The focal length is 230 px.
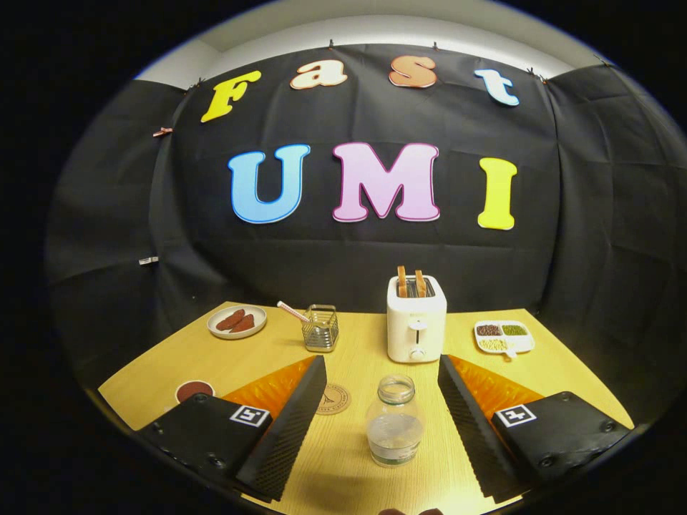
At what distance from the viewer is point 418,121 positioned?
632 mm

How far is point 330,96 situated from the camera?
2.136 feet

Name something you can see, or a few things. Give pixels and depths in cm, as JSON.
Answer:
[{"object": "bottle", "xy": [394, 420], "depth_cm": 15.7}]

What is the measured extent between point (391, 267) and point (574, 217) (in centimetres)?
76.4

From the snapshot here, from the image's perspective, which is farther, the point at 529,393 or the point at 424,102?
the point at 424,102

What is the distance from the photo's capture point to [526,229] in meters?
0.64

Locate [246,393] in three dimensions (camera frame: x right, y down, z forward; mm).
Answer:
(-52, 75, 90)

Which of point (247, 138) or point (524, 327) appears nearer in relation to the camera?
point (524, 327)

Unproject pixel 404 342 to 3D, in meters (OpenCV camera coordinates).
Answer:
(0.117, 0.196, 0.427)

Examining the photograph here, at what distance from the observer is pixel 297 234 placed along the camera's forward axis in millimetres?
764

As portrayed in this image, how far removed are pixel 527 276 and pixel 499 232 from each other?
239 mm

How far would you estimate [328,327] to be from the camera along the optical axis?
51.7 centimetres

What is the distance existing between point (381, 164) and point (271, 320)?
26.06 inches

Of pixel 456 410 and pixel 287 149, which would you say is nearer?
pixel 456 410

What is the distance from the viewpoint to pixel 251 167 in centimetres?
74.6

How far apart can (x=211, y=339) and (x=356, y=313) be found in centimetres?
47.6

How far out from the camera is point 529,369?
1.027 ft

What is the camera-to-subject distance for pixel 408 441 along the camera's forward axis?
0.15 metres
